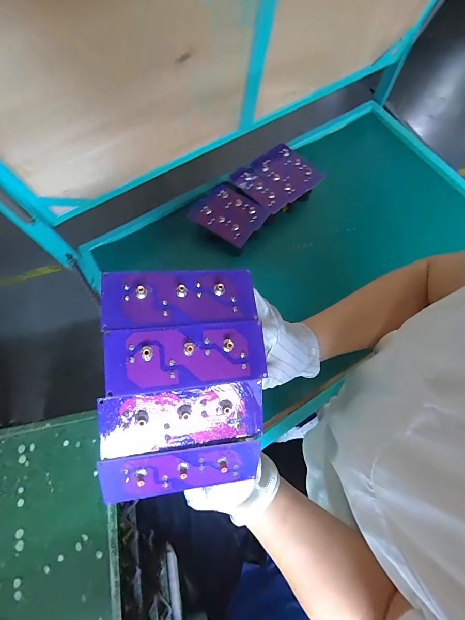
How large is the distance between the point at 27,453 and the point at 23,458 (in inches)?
0.51

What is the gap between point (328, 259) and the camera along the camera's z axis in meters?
0.84

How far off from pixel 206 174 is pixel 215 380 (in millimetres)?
852

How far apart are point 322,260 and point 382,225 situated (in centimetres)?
17.3

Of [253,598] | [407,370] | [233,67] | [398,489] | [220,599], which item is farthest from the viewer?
[220,599]

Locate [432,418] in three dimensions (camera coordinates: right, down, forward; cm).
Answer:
(13.8, 7.5, 19.9)

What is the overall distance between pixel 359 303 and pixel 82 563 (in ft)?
2.73

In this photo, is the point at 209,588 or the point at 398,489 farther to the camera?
the point at 209,588

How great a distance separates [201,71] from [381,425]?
58.6cm

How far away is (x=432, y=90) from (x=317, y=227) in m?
2.05

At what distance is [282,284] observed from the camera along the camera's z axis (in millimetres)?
873

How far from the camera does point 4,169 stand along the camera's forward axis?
15.29 inches

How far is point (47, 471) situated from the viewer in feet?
2.40

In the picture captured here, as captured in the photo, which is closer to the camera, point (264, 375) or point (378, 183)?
point (264, 375)

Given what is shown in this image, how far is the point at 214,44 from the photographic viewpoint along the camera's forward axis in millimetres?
452

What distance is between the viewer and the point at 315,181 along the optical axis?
64.1 centimetres

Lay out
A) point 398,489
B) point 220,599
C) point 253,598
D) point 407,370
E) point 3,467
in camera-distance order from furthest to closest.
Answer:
point 220,599 → point 3,467 → point 253,598 → point 407,370 → point 398,489

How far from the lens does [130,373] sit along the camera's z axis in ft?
0.78

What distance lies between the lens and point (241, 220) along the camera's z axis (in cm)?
60.2

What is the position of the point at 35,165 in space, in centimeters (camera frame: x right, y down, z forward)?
(-27.7, -20.4, 40.7)

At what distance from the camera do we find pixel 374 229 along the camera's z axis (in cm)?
76.3

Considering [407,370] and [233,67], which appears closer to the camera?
[407,370]

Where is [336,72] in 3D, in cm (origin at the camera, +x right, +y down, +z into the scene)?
(31.6, -72.4, 88.0)
